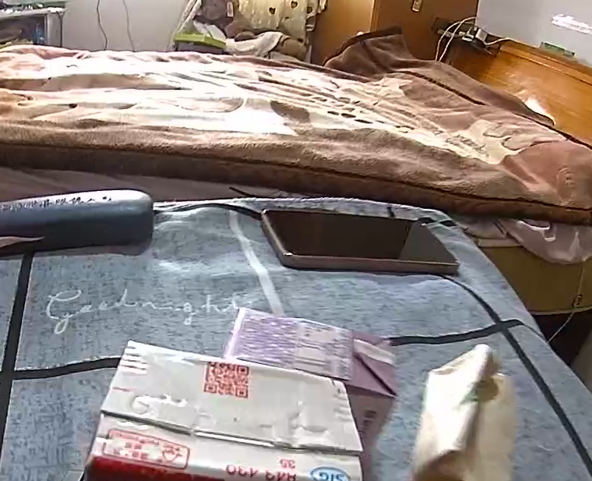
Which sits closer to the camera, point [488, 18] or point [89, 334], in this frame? point [89, 334]
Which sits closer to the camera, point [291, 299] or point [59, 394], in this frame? point [59, 394]
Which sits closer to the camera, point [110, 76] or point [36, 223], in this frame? point [36, 223]
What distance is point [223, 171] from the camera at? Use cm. 67.4
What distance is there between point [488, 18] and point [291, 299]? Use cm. 232.6
